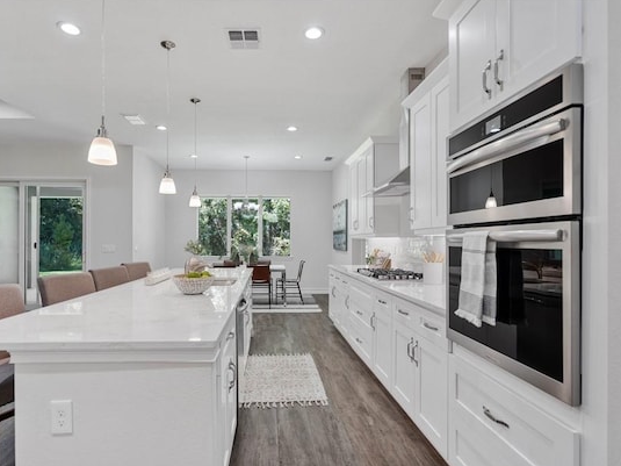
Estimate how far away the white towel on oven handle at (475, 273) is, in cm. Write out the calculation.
Opposite edges: (475, 231), (475, 326)
True size ~ 37.8 cm
Size in pixels = 326 - 231 = 95 px
Focal length ~ 350 px
Depth = focal length * true size / size in pixels = 350 * 37.8 / 95 = 139.3 cm
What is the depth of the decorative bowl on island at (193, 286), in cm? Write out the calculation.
Opposite edges: (173, 279), (213, 281)
True size ~ 26.1 cm
Size in pixels = sqrt((213 - 173)**2 + (281 - 279)**2) = 40 px
Depth = focal length * true size / size in pixels = 350 * 26.1 / 40 = 228.4 cm
